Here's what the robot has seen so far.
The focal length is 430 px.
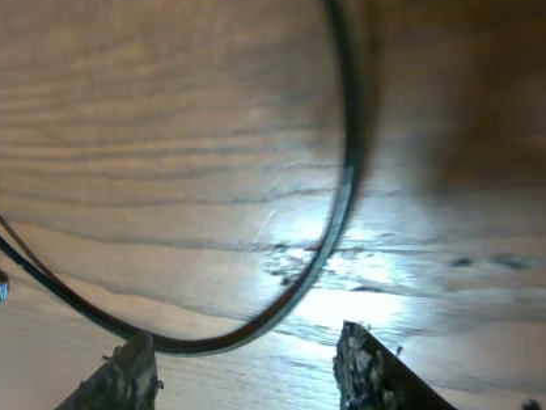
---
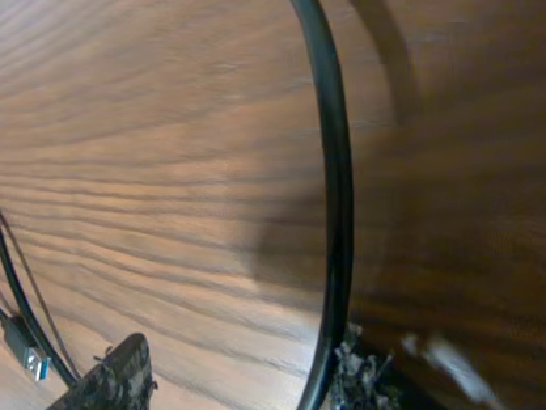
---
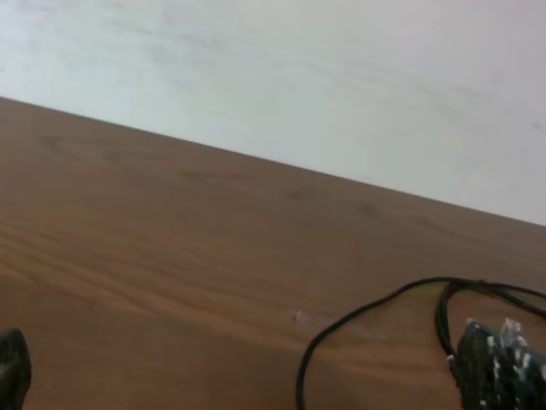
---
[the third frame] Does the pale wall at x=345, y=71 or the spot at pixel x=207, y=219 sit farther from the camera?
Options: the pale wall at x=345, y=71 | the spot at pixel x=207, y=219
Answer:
the pale wall at x=345, y=71
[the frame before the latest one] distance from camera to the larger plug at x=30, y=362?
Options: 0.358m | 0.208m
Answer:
0.208m
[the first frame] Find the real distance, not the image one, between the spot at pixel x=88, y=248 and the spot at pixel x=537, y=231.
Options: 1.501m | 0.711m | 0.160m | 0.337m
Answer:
0.160m
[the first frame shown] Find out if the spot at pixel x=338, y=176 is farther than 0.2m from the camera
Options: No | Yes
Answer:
No
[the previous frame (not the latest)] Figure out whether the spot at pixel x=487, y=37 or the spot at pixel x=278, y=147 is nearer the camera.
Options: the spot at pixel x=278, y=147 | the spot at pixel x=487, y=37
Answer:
the spot at pixel x=487, y=37
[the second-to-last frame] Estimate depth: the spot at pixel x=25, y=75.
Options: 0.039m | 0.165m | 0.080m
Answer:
0.165m
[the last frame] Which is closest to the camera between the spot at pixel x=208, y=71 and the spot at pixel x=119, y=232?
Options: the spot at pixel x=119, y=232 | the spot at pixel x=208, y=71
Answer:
the spot at pixel x=119, y=232
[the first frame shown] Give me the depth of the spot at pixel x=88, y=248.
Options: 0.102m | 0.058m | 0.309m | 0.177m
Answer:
0.177m
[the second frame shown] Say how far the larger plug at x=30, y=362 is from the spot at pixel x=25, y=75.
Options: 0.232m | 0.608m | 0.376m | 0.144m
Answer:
0.144m
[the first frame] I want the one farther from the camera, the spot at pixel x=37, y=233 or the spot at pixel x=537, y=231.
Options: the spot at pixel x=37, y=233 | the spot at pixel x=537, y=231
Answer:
the spot at pixel x=37, y=233
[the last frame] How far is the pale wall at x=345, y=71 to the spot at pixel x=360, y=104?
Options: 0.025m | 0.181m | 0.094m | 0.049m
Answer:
0.049m
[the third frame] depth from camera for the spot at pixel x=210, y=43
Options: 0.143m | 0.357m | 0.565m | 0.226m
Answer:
0.565m
